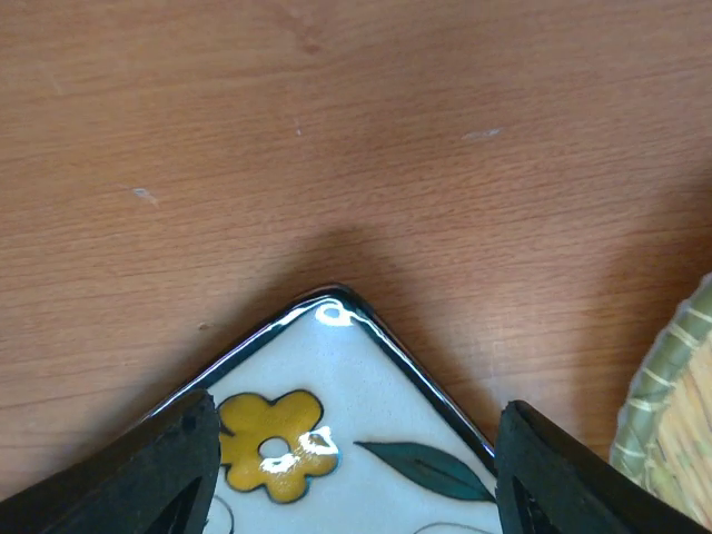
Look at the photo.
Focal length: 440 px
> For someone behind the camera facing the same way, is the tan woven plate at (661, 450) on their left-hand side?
No
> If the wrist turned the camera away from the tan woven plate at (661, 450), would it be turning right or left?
Left
